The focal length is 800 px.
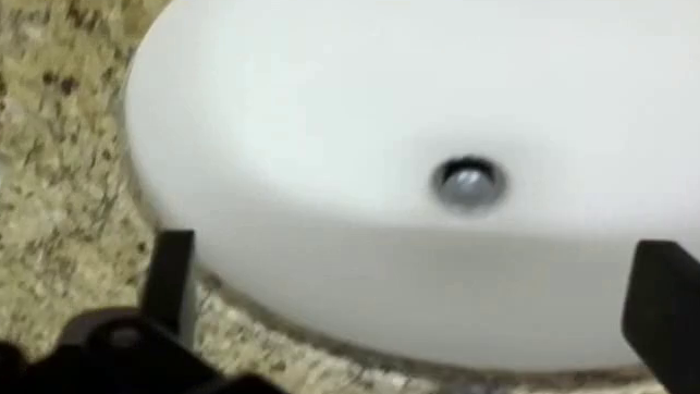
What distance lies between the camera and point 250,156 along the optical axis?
1.510 ft

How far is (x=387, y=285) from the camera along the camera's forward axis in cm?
51.7

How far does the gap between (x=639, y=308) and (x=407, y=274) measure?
345 millimetres

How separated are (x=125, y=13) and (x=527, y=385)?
1.147 feet

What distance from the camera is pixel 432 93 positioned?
0.411 meters

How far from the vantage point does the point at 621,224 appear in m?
0.456

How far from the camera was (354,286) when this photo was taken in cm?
52.2

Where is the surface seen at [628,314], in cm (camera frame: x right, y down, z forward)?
(5.6, 2.4, 16.9)

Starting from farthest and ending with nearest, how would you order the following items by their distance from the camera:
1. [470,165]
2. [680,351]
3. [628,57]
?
[470,165], [628,57], [680,351]

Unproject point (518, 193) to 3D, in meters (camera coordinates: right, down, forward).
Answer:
(0.092, -0.002, 0.451)

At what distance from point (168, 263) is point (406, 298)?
15.52 inches

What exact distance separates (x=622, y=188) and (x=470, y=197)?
7.8cm

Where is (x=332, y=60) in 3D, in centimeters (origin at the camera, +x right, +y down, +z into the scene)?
(-0.9, -7.0, 40.5)

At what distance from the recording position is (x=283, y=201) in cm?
48.3

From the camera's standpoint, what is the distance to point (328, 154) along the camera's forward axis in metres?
0.451

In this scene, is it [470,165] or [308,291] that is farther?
[308,291]

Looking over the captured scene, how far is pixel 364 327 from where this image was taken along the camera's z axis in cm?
54.4

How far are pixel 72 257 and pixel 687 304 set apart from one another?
0.449m

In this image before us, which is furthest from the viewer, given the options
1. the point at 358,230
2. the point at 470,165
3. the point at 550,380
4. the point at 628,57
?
the point at 550,380

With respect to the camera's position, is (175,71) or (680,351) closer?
(680,351)

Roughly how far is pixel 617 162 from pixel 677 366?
0.291 m

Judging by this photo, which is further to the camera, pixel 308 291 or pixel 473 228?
pixel 308 291

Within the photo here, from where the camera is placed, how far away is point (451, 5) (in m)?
0.375
